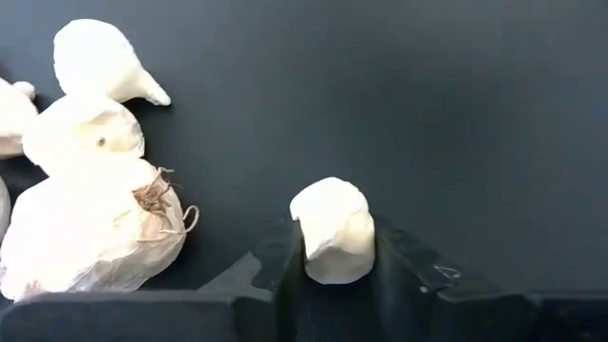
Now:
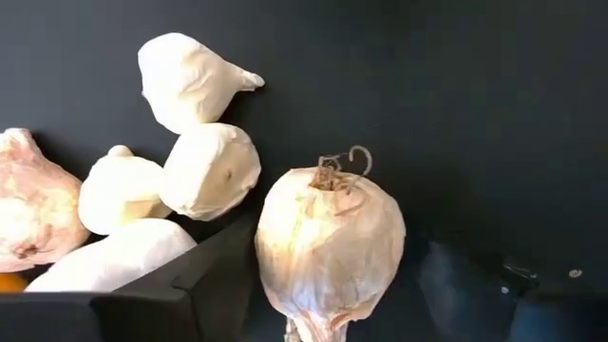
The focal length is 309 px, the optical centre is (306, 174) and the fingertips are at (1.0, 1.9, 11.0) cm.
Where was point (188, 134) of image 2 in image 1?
[73, 97]
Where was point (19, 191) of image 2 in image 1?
out of view
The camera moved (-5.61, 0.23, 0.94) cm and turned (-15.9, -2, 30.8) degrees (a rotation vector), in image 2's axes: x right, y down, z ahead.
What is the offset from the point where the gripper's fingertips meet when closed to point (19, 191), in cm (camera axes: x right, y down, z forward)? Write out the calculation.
Same point in image 1: out of view, so can't triangulate
Estimated depth ≈ 10.2 cm
Right of the camera = (x - centre x) * depth / focal length = (19 - 306) * 10.2 / 309 = -9.5 cm
Down from the camera = (y - centre y) * depth / focal length = (191 - 174) * 10.2 / 309 = 0.6 cm
From the fingertips = (right, down, depth) - fingertips = (-9.5, 0.6, 10.2) - (1.0, 1.9, 11.0) = (-10.5, -1.3, -0.8) cm
Would closing now pinch that exact spot? no
